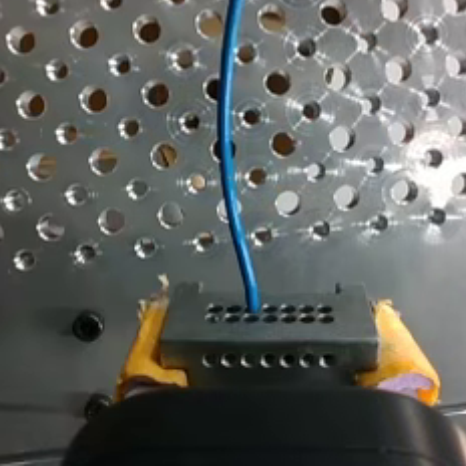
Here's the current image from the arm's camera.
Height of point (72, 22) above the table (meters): 0.000
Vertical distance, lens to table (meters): 0.204
